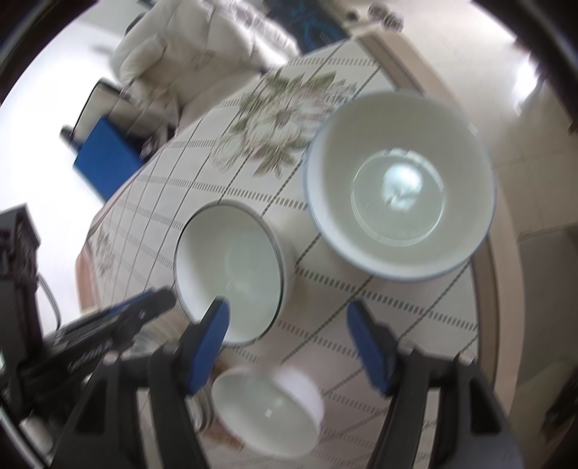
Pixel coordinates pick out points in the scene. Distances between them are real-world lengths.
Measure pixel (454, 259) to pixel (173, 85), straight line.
36.5 in.
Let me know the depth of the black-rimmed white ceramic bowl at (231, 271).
9.0 in.
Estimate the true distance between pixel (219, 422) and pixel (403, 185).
15.1 in.
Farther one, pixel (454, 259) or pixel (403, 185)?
Pixel (403, 185).
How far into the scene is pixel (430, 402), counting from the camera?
5.4 in.
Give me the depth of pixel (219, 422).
9.8 in.
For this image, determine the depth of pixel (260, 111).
8.4 in.
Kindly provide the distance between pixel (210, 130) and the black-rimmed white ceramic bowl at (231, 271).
6.9 in.
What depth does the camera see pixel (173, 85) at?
23.1 in.
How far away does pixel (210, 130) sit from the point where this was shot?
9.6 in.
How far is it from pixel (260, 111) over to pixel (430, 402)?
13.6 in.
